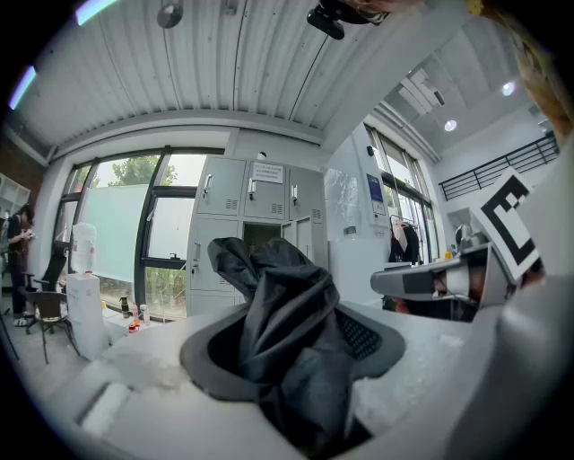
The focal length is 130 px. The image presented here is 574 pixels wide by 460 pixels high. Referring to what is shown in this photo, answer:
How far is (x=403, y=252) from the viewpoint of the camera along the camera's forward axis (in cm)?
158.1

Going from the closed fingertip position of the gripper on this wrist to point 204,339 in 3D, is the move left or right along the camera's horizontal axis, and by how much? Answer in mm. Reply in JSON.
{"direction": "left", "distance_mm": 50}

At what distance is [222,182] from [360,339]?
943 mm

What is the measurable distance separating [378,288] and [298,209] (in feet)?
2.62

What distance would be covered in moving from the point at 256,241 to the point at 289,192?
1.643 ft

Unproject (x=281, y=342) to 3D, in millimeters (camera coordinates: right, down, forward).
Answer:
(-5, 68, 69)

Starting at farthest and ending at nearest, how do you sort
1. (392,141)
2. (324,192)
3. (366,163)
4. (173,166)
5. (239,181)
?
1. (392,141)
2. (366,163)
3. (173,166)
4. (324,192)
5. (239,181)

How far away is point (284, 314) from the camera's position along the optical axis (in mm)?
79

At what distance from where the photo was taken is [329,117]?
137.6 cm

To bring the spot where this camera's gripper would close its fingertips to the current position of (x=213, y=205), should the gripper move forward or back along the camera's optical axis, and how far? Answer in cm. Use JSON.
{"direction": "forward", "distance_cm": 63.7}

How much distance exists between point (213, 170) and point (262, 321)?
976 mm

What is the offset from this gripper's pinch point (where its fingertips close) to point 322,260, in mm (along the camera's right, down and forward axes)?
(213, 140, 770)

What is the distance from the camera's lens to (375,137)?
2798mm

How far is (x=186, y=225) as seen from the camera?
4.242 feet

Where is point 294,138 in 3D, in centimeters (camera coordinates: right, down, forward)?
(6.9, -121.8, 157.9)

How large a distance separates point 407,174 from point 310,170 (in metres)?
3.83

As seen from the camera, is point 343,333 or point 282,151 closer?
point 343,333

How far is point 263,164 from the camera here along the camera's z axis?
89.5 centimetres

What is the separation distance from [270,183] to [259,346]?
35.91 inches

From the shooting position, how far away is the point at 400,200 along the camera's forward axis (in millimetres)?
2443

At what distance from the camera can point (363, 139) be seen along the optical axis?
2.07 m

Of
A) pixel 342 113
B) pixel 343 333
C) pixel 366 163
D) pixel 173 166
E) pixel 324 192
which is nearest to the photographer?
pixel 343 333

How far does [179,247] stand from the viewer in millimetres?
1225

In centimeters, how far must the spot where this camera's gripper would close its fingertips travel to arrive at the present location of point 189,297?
81.4

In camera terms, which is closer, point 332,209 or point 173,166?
point 332,209

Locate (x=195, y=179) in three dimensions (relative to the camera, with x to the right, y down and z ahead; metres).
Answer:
(-1.168, -0.652, 1.437)

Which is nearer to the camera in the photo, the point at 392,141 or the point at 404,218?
the point at 404,218
